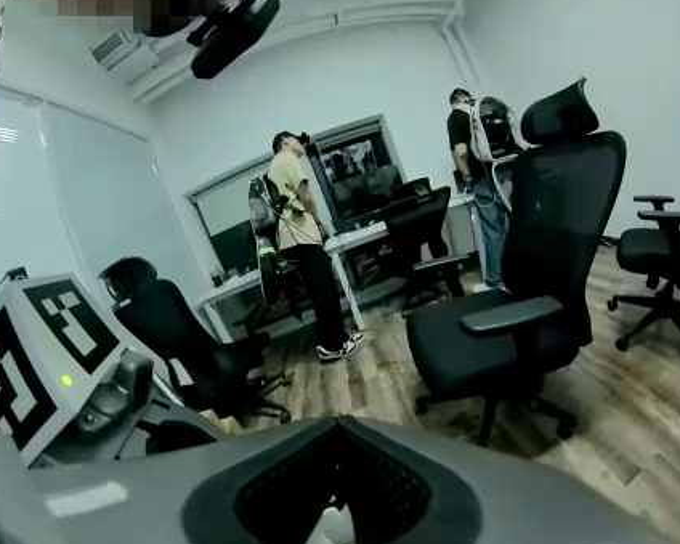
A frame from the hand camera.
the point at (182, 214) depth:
85.0 in
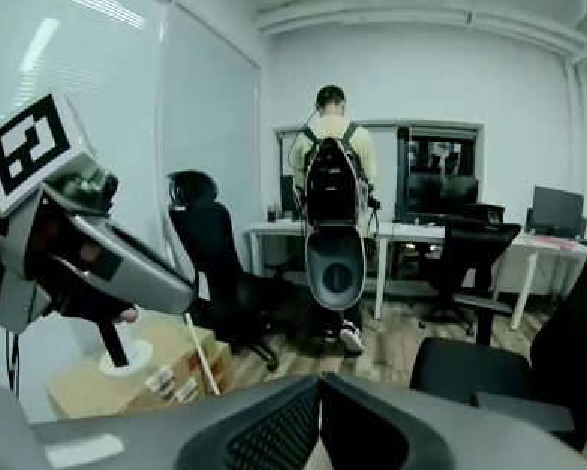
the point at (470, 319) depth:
60.5 in
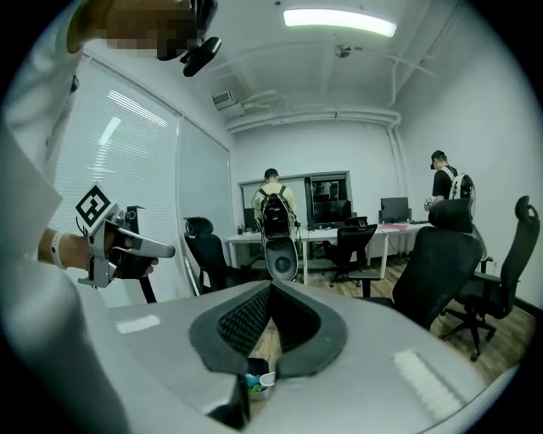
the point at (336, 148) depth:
83.6 in
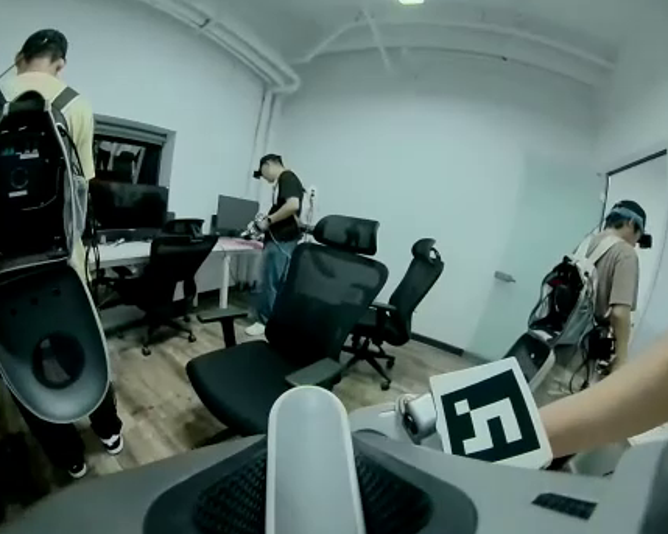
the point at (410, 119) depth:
98.1 in
